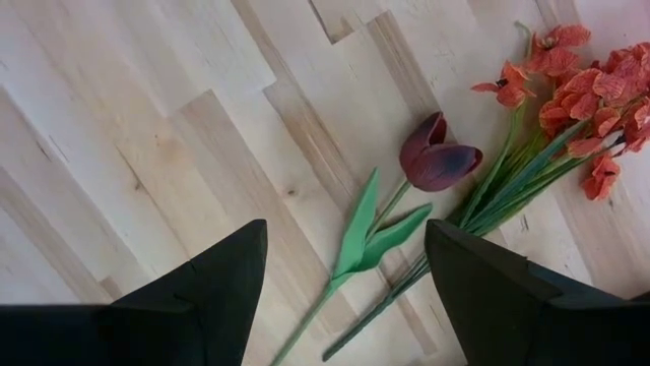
1. If this photo were rotated 180 degrees, which would then sit nearer the bottom edge, the maroon tulip at pixel [437, 163] or the orange flower at pixel [554, 59]?
The orange flower.
2. If you cropped inward from the left edge of this photo, which would be cut off first, the bloom at pixel [596, 186] or the maroon tulip at pixel [437, 163]?
The maroon tulip.
3. A caption banner slides in from one edge of the photo. From which edge, bottom or top, must it come to cover the orange flower at pixel [554, 59] before the bloom at pixel [596, 186]?
Top.
4. If this photo is mirrored horizontally, which side of the broad green leaf at pixel [352, 243] will the bloom at pixel [596, 186] be on, right or left?
Left.
5. If a spotlight sweeping sideways lit the orange flower at pixel [554, 59] first and then the maroon tulip at pixel [437, 163], which way was it moving, right or left?
Left.
6. Viewed upside down, would the maroon tulip at pixel [437, 163] look higher in the photo than the broad green leaf at pixel [352, 243]?
No.
